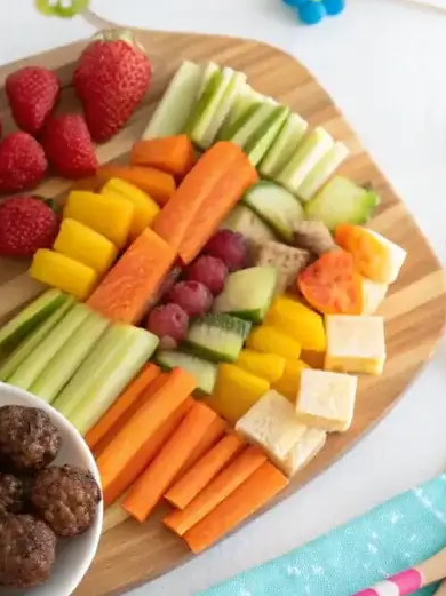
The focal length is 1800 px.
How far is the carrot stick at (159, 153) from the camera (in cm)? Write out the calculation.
Edges: (130, 156), (196, 155)
True size ~ 3.2 cm
Size in the image = sqrt((196 - 130)**2 + (156 - 155)**2) = 66 px
Depth = focal length * true size / size in the image = 1800 * 3.2 / 66 = 87.3 cm
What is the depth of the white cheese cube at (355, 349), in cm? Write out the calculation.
Edges: (326, 346), (386, 346)
True size ~ 2.8 cm
Size in the image = 386 - 326 = 60 px
Depth = focal length * true size / size in the image = 1800 * 2.8 / 60 = 84.0 cm
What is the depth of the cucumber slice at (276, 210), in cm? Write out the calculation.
Edges: (245, 193), (294, 237)
True size ~ 3.1 cm
Size in the image = sqrt((294 - 245)**2 + (237 - 193)**2) = 66 px
Depth = focal length * true size / size in the image = 1800 * 3.1 / 66 = 84.5 cm
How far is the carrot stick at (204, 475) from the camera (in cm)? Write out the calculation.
Edges: (170, 504), (239, 435)
True size ~ 4.5 cm
Size in the image = sqrt((239 - 170)**2 + (504 - 435)**2) = 98 px
Depth = focal length * true size / size in the image = 1800 * 4.5 / 98 = 82.7 cm
